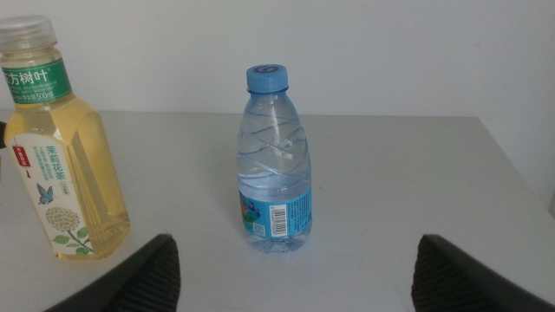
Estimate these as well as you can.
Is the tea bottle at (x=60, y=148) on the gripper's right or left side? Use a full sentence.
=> To bring the tool in line with the tea bottle at (x=60, y=148), nudge it left.
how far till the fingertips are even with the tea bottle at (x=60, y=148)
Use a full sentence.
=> The tea bottle at (x=60, y=148) lies ahead of the gripper tips, along the gripper axis, by 0.179 m.
